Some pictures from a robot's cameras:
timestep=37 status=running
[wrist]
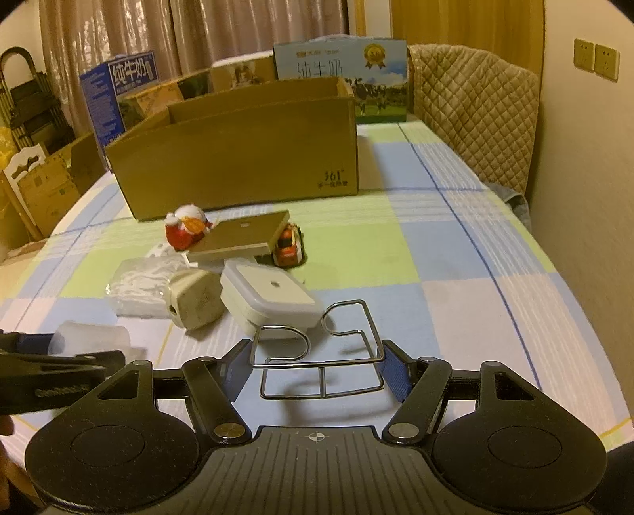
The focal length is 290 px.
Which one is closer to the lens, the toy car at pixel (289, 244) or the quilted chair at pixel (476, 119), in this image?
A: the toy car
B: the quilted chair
A
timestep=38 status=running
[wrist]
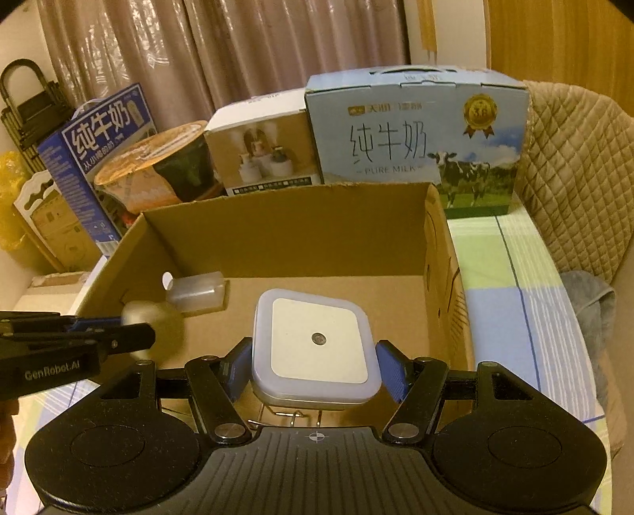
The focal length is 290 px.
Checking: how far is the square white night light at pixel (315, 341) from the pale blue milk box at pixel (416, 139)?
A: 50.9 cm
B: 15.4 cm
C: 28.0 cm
C
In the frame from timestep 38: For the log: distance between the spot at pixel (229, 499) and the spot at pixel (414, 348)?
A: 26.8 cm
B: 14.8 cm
A
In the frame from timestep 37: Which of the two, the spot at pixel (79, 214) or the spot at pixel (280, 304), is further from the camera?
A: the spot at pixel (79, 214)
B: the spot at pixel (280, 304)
A
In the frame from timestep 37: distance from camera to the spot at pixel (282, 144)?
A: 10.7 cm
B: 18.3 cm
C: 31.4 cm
C
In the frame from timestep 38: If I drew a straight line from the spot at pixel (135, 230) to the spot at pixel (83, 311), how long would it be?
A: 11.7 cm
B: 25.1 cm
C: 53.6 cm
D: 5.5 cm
A
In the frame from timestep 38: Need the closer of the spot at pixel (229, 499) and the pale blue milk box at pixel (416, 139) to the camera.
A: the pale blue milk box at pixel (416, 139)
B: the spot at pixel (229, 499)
B
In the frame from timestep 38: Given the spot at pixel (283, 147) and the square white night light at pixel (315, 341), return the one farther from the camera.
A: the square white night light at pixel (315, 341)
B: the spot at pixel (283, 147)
B
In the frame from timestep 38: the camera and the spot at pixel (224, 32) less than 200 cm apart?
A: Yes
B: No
A
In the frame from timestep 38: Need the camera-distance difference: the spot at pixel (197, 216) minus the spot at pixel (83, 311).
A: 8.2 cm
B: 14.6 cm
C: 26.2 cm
A
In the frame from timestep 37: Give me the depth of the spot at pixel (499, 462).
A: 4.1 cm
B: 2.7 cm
A
